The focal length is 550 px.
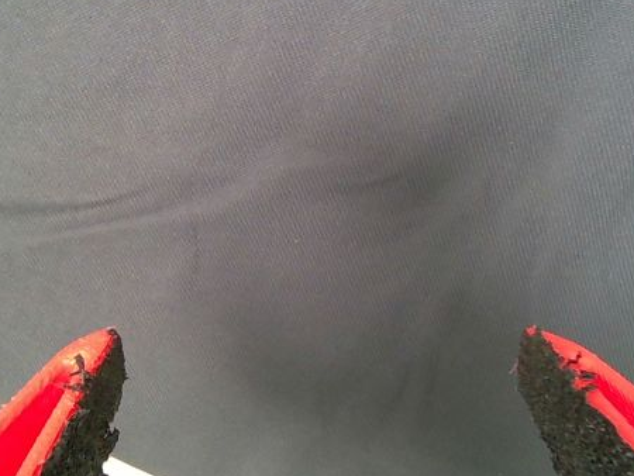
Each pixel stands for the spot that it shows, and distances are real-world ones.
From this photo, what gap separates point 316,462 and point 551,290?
0.098 metres

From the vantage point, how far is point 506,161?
0.514 ft

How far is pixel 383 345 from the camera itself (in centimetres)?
17.7

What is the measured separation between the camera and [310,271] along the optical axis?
16.7 cm

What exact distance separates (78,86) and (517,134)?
0.402ft

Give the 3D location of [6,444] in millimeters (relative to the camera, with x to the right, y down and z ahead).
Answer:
(-38, 25, 64)

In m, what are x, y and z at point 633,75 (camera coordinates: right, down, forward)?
(0.084, -0.044, 0.150)

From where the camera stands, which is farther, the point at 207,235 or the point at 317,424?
the point at 317,424

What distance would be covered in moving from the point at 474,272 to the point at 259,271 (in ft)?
0.213

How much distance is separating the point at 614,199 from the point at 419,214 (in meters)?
0.056

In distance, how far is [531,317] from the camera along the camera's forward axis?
0.175 metres

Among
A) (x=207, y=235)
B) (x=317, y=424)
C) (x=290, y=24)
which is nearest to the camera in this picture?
(x=290, y=24)

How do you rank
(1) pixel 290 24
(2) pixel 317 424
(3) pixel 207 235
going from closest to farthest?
1. (1) pixel 290 24
2. (3) pixel 207 235
3. (2) pixel 317 424

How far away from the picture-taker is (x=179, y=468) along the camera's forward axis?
192mm

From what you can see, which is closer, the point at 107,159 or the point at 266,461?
the point at 107,159

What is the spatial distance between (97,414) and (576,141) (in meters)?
0.140

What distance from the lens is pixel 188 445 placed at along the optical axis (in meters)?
0.189

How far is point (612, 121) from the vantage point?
0.505 feet

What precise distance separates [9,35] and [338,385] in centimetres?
14.3

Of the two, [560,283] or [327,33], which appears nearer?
[327,33]

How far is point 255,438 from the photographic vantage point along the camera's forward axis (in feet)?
0.618

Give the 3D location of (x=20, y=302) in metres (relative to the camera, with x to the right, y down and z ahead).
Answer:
(-0.094, 0.021, 0.166)

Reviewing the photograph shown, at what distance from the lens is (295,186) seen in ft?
0.514
